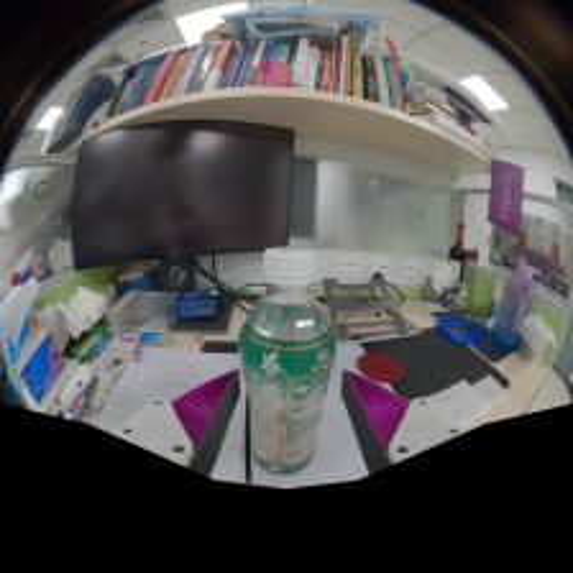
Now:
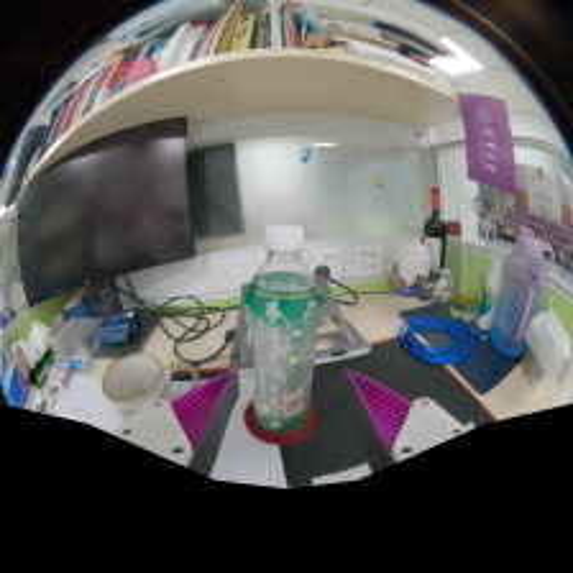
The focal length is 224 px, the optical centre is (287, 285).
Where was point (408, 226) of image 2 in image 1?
[437, 250]
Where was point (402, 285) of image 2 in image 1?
[433, 293]
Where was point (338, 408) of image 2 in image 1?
[411, 363]
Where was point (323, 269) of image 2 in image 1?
[379, 275]
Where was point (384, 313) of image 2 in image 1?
[420, 312]
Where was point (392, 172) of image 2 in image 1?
[430, 207]
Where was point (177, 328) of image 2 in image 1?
hidden
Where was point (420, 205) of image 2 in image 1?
[447, 235]
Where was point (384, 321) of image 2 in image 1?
[422, 317]
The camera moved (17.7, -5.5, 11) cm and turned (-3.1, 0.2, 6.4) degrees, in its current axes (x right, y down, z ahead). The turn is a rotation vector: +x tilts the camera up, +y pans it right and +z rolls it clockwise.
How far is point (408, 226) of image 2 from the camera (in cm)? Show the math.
In image 1: (437, 250)
Lens distortion: too large to triangulate
Depth by eye ~ 55.2 cm
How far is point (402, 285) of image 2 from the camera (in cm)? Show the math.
In image 1: (433, 293)
Lens distortion: too large to triangulate
Depth by eye ~ 48.0 cm
